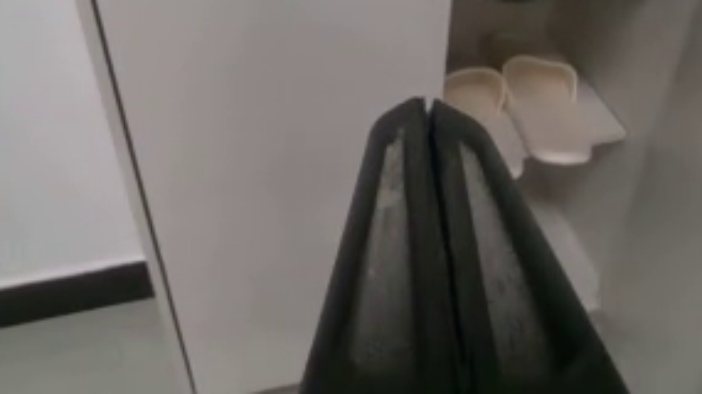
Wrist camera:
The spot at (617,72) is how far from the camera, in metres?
0.821
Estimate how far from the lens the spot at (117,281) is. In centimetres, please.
106.1
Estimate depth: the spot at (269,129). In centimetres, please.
59.8
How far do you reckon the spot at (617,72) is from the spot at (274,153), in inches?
15.7
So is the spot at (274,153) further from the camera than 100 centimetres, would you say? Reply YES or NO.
NO
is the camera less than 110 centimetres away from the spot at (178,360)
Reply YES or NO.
YES
